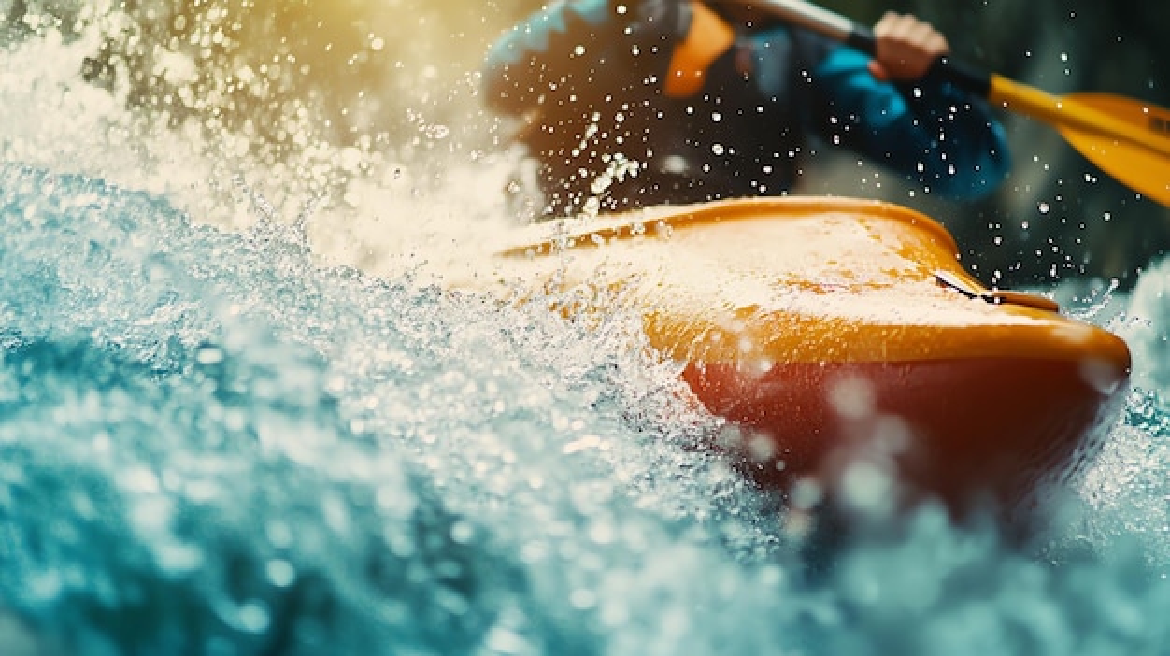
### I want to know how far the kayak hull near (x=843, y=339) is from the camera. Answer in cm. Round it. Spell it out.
One hundred sixty centimetres

